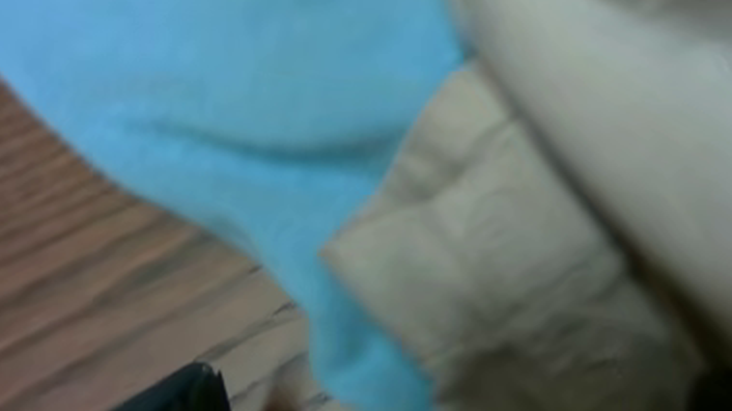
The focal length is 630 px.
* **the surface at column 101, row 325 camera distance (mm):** 138
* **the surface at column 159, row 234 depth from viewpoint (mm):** 143
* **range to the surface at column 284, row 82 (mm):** 138
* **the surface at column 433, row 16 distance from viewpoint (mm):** 130
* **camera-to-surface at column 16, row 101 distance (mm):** 157
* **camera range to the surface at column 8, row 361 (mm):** 138
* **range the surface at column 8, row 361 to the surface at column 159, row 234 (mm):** 37
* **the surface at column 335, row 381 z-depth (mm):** 126
